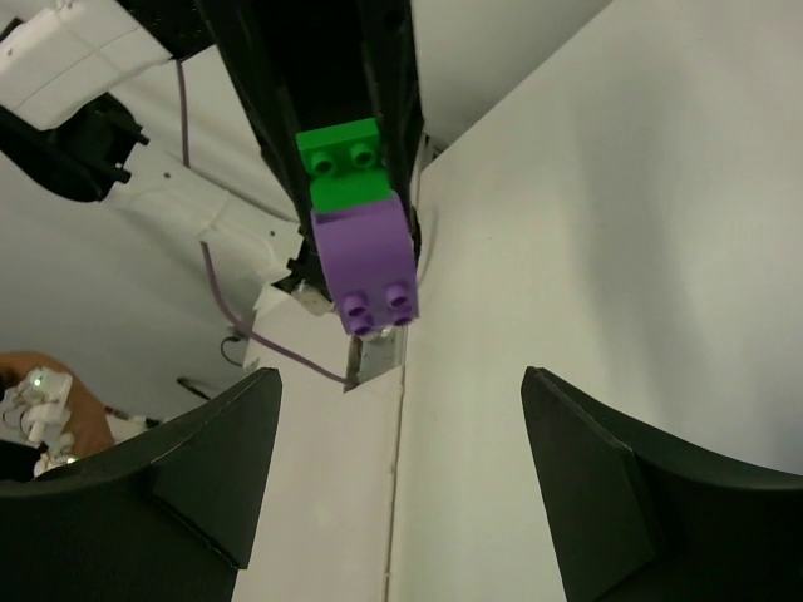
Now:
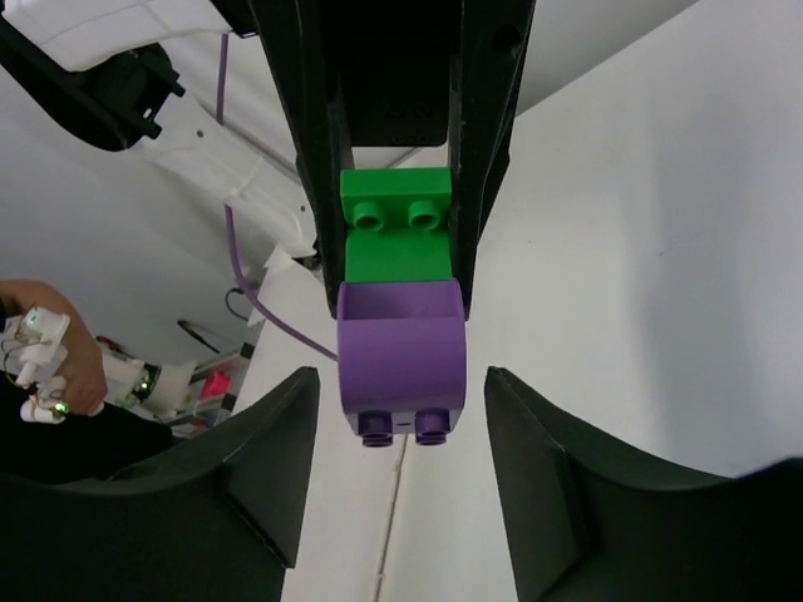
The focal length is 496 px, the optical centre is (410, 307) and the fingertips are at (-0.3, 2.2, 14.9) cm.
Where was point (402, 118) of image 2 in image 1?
[336, 107]
